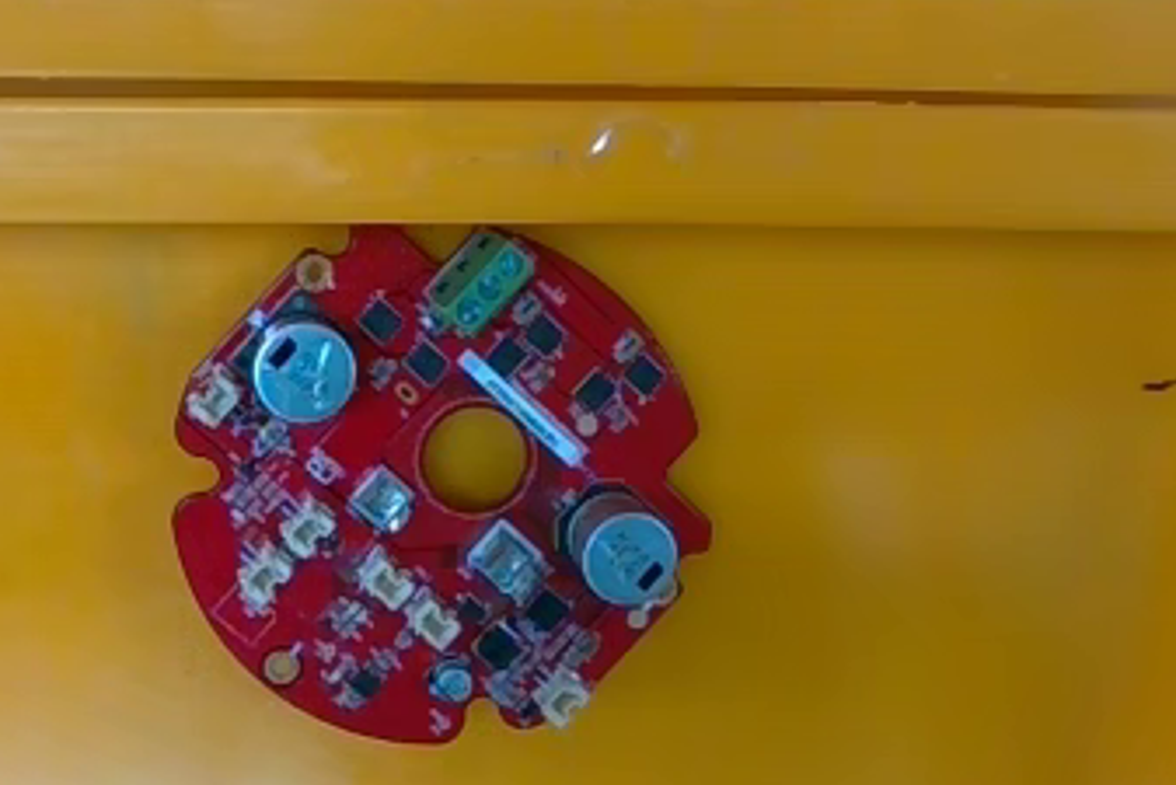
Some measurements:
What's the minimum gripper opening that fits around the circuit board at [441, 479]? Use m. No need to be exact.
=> Looks like 0.09 m.
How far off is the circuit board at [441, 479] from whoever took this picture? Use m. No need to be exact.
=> The depth is 0.24 m.
